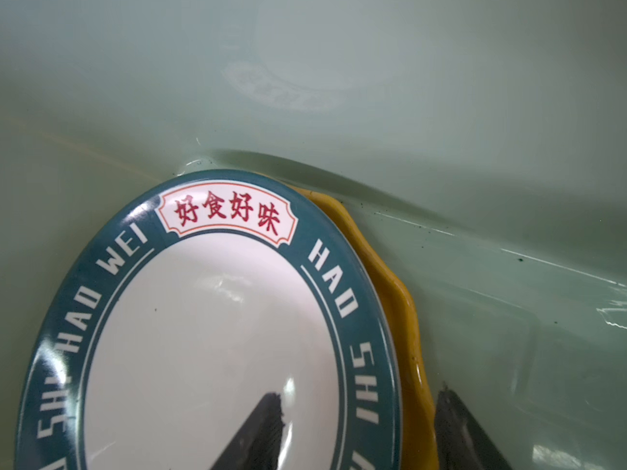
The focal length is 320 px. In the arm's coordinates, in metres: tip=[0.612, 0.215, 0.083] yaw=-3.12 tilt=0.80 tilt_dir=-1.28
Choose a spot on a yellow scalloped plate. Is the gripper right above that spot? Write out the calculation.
Yellow scalloped plate: at (418, 451)
Where the gripper would land: (371, 393)
Error right in the image ≈ 0.015 m
Error up in the image ≈ -0.018 m
Image right, in the arm's axes = (cos(yaw), sin(yaw)) = (cos(-3.12), sin(-3.12)) = (-1.000, -0.022)
Image up, in the arm's axes = (-sin(yaw), cos(yaw)) = (0.022, -1.000)
Move = error right * image right + error up * image up = 0.015 * (-1.000, -0.022) + (-0.018) * (0.022, -1.000) = (-0.015, 0.018) m
New position = tip + move = (0.612, 0.215) + (-0.015, 0.018) = (0.597, 0.233) m
Length of the move = sqrt((-0.015)^2 + 0.018^2) = 0.023 m
Lined up (within 0.02 m)? 0.023 >= 0.02, so no
